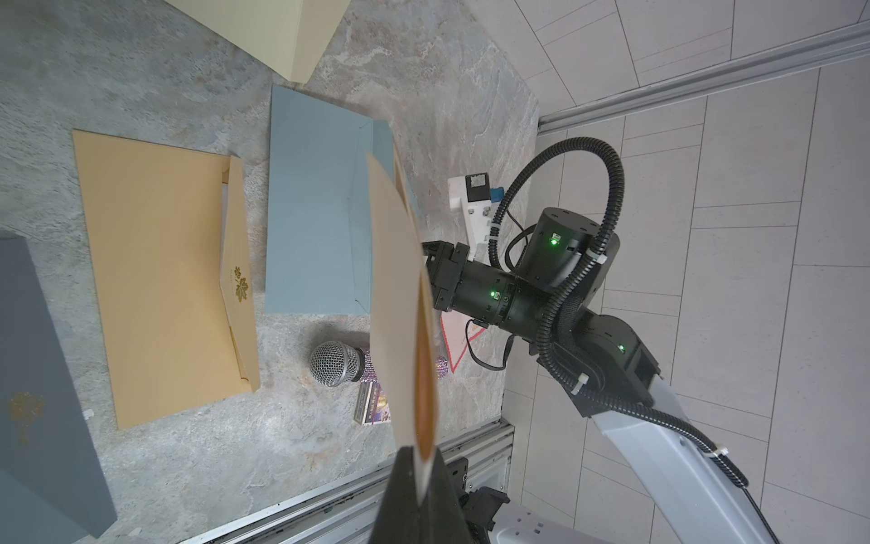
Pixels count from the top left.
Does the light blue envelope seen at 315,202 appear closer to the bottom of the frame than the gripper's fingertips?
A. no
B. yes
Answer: A
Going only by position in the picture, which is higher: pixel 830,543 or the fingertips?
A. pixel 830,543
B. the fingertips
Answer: B
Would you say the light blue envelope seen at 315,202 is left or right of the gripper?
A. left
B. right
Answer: A
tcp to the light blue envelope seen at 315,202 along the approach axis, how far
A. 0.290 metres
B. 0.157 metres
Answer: A
